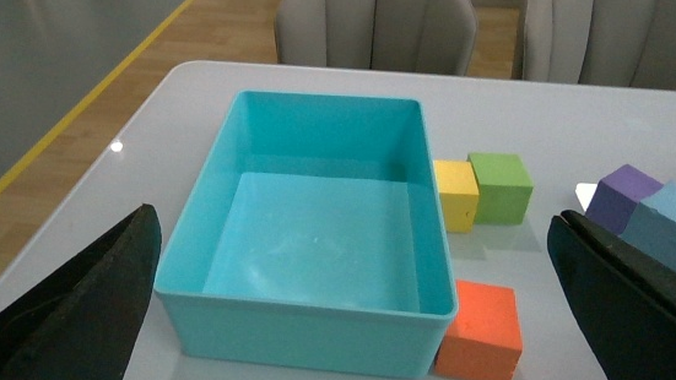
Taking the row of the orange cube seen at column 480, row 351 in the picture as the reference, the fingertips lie above it.
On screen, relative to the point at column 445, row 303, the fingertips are higher.
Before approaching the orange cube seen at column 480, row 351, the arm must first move 13.2cm to the right and 28.7cm down.
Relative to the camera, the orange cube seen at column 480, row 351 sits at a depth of 39.3cm.
